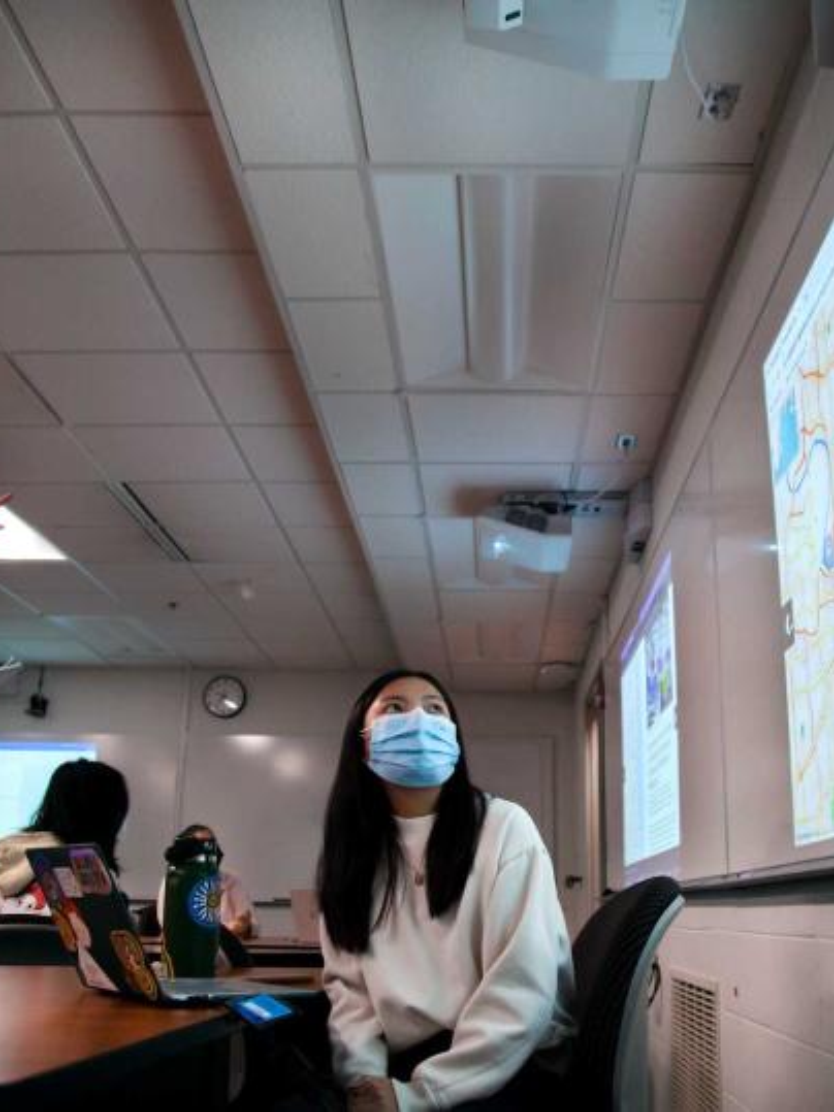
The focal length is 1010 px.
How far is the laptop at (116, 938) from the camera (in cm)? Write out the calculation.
Opposite edges: (42, 849), (288, 1004)
True size ≈ 30.6 cm
Size in pixels = √((288 - 42)² + (1004 - 849)²) = 291 px
Depth = focal length × true size / size in pixels = 1010 × 30.6 / 291 = 106.2 cm
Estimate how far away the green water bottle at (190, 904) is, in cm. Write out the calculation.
Opposite edges: (190, 832), (191, 978)
True size ≈ 18.4 cm
Size in pixels = √((191 - 190)² + (978 - 832)²) = 146 px
Depth = focal length × true size / size in pixels = 1010 × 18.4 / 146 = 127.3 cm
